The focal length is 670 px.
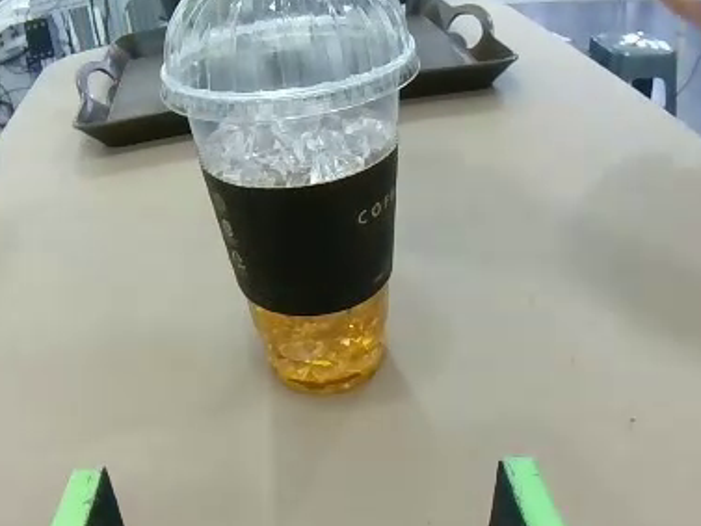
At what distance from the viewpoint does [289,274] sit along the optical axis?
0.810 ft

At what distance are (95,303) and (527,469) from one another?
1.000 feet

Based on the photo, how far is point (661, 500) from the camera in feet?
0.746

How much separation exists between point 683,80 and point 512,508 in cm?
329.7

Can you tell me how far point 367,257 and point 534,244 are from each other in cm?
15.5

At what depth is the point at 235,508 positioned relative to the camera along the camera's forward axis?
0.808 feet

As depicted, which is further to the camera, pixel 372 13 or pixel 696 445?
pixel 696 445

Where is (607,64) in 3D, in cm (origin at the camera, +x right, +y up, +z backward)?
(85.5, 67.0, -208.5)

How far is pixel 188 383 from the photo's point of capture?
30.5 centimetres

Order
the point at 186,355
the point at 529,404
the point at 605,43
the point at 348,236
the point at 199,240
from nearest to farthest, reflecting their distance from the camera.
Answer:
1. the point at 348,236
2. the point at 529,404
3. the point at 186,355
4. the point at 199,240
5. the point at 605,43

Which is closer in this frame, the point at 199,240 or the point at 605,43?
the point at 199,240

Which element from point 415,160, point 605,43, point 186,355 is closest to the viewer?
point 186,355

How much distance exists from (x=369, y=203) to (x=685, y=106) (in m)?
2.864

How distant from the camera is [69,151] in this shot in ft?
1.791

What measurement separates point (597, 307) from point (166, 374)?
21.5 cm

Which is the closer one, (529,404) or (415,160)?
(529,404)

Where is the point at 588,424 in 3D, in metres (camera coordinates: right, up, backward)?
(0.099, -0.067, -0.264)

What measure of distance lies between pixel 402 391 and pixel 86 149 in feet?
1.263

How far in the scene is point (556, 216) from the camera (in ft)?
1.294

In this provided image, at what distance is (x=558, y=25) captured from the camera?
370.1 cm

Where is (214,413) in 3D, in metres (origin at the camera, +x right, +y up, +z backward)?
(-0.060, -0.066, -0.290)

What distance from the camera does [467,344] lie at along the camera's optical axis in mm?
311

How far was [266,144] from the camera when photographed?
211mm
